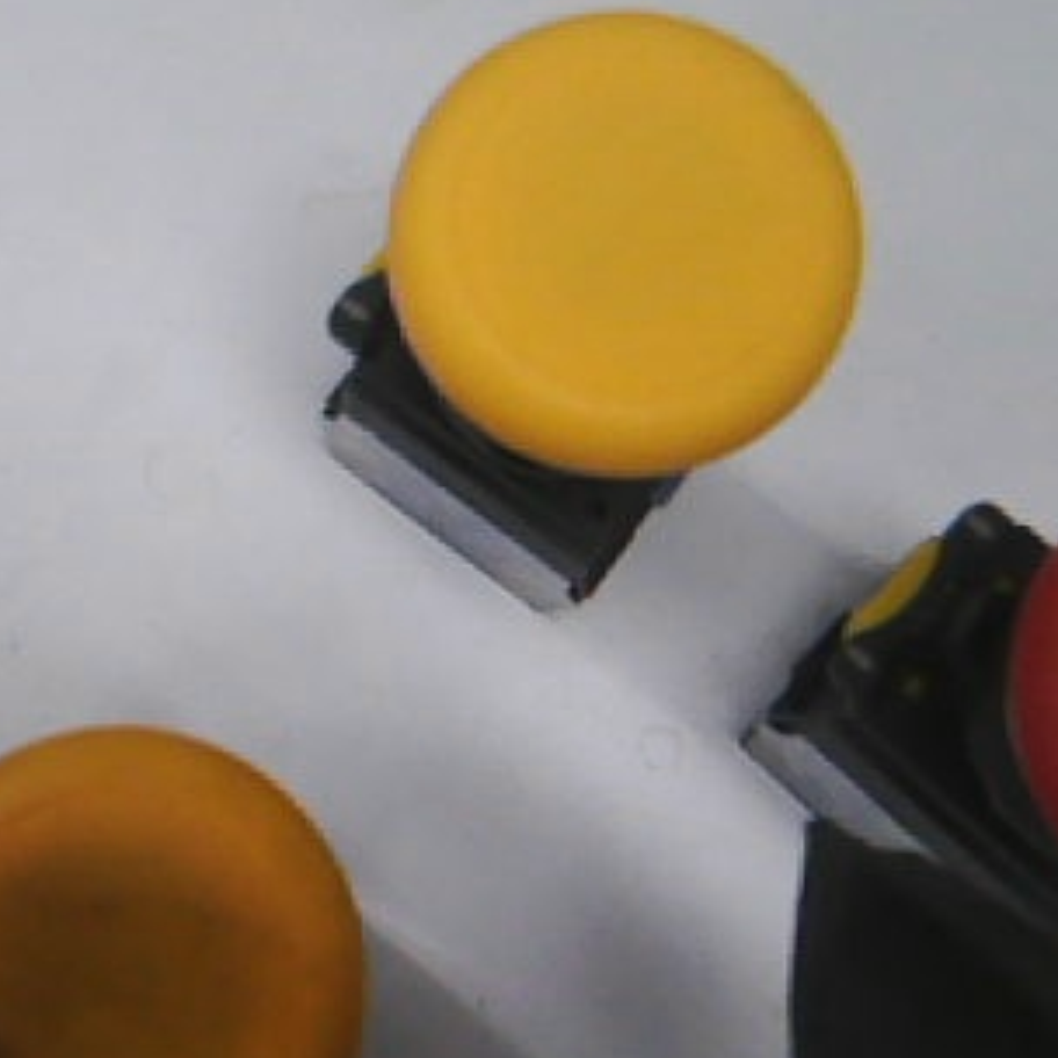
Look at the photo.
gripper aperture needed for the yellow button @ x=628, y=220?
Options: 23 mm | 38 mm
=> 38 mm
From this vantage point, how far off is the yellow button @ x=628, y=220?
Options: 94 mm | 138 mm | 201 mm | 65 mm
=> 138 mm
